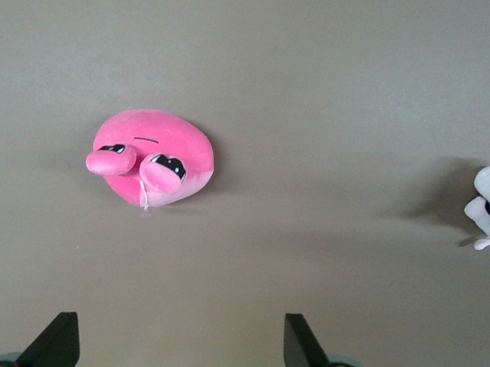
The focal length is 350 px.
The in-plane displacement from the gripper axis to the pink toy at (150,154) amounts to 5.8 cm to the left and 10.0 cm up.
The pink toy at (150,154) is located 31.0 cm from the end effector's fingertips.
